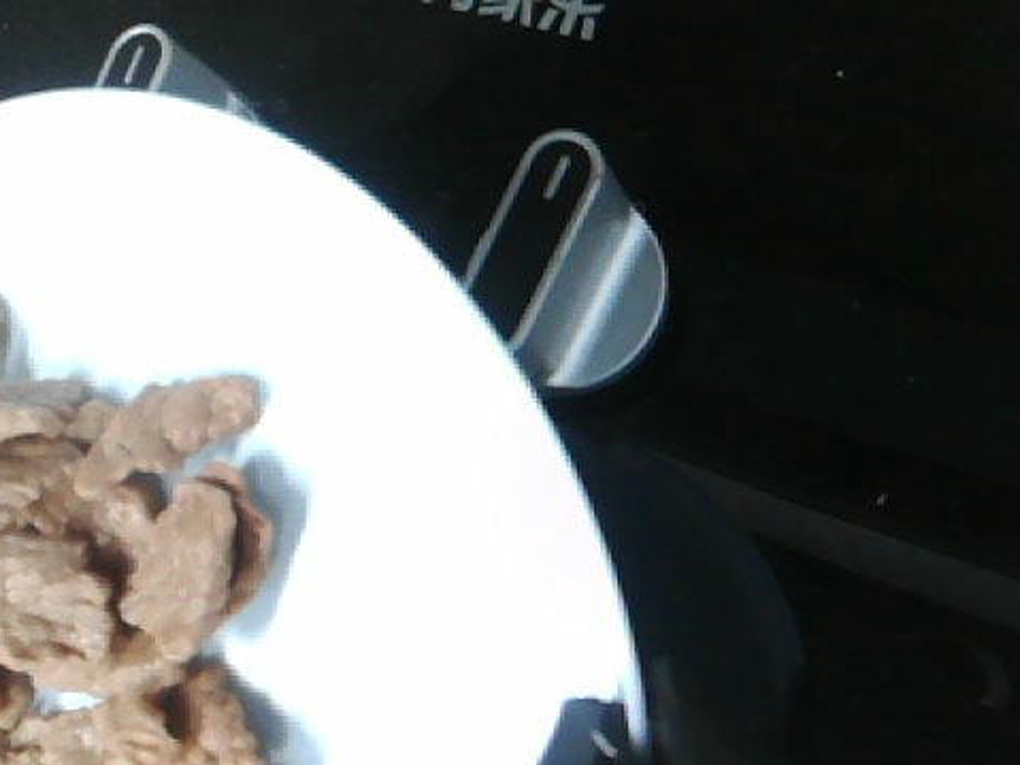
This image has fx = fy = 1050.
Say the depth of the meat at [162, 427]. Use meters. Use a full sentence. Looking through the camera, the meat at [162, 427] is about 0.149 meters away.
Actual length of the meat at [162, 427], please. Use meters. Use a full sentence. The estimated length of the meat at [162, 427] is 0.026 meters.
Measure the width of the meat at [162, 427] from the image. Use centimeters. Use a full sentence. The meat at [162, 427] measures 1.3 centimeters across.
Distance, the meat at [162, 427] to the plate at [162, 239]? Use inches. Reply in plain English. Straight-line distance, the meat at [162, 427] to the plate at [162, 239]: 1.0 inches.
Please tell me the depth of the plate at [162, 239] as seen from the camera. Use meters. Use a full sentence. The plate at [162, 239] sits 0.143 meters from the camera.
